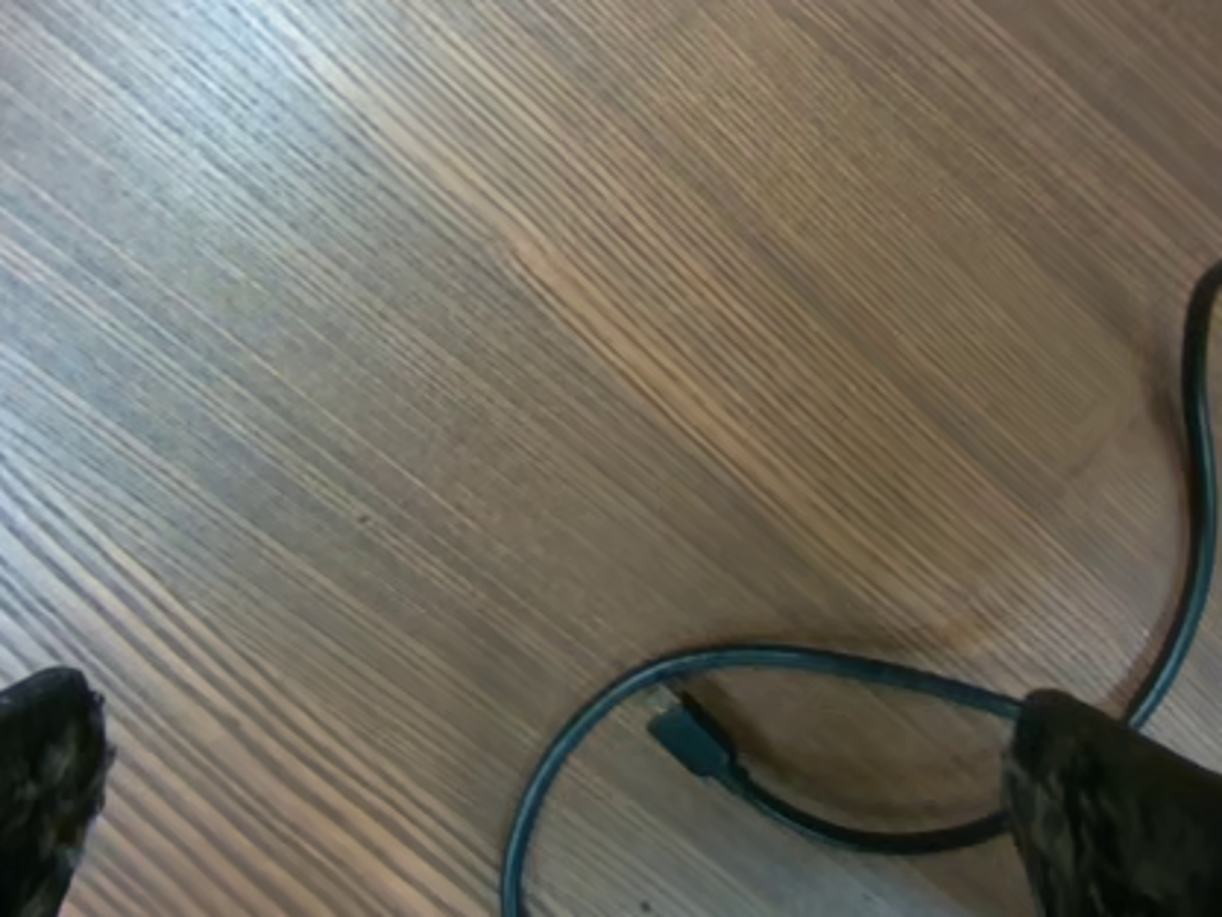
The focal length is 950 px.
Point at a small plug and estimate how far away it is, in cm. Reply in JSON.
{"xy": [687, 728], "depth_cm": 25.8}
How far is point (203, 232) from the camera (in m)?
0.242
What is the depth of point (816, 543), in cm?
26.1
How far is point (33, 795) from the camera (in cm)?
8.4
